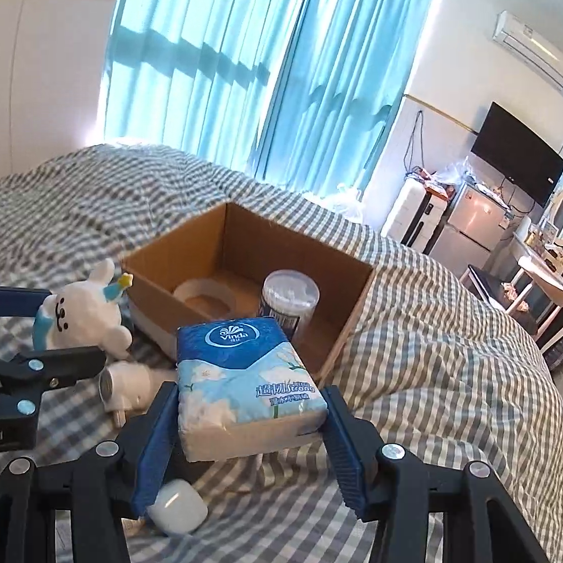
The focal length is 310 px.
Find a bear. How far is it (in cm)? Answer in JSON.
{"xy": [85, 314], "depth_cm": 14.5}
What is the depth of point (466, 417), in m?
0.297
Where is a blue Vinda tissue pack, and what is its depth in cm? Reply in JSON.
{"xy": [246, 380], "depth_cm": 11.5}
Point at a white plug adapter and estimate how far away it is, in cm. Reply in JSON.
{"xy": [130, 382], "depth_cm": 25.8}
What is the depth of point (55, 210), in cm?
47.3
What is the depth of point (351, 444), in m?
0.082
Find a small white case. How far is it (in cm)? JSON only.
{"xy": [178, 506], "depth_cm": 22.1}
